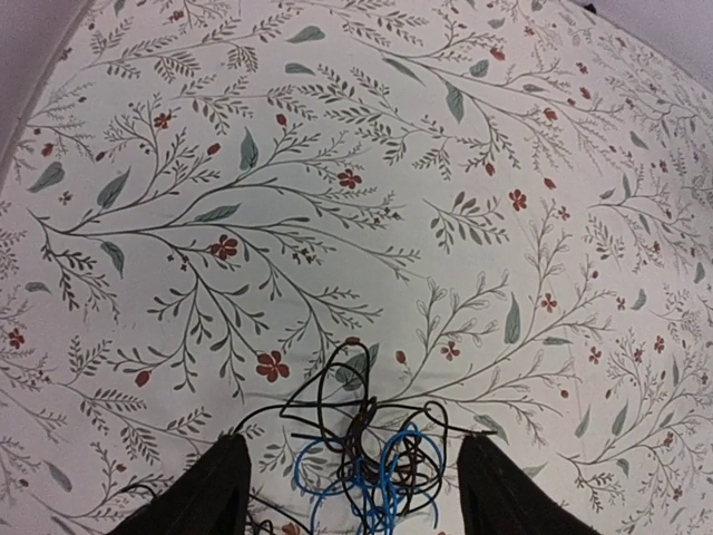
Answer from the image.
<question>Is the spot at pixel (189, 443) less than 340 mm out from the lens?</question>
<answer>Yes.</answer>
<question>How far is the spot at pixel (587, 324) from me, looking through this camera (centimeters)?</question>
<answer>25 cm.</answer>
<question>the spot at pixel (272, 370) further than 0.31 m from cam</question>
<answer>No.</answer>
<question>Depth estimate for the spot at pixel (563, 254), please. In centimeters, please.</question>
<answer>26 cm.</answer>
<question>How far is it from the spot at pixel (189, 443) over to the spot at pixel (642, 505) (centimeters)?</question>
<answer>38 cm.</answer>
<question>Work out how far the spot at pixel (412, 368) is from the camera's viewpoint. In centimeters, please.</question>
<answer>22 cm.</answer>
